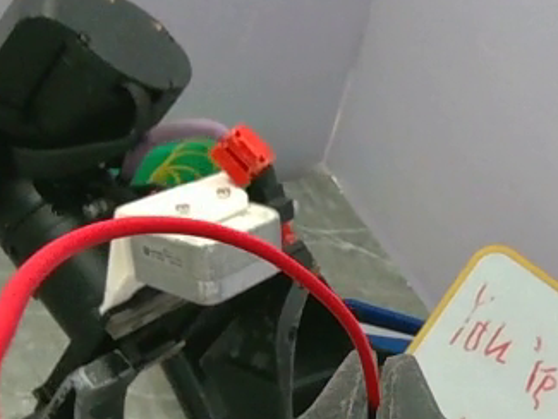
Range to point (548, 50)?
Answer:
Approx. 68.1 cm.
Quick sanity check: point (545, 218) more than 130 cm out from the camera?
Answer:
No.
What's the z-distance of point (311, 62) from the camera?
Answer:
Approx. 94.9 cm.
What is the true 3D distance from point (311, 62) to point (548, 50)?
Answer:
Approx. 34.1 cm.
How far is point (327, 102) from where the picture was taken?
Answer:
Approx. 100.6 cm.
Taking 140 cm as the threshold, is point (303, 98) beyond it from the camera?
Answer:
No.
How far off is point (258, 85) from whoever took this picture?
Answer:
Approx. 93.9 cm.
From this vantage point, how far off is point (315, 124)?
Answer:
Approx. 102.9 cm.
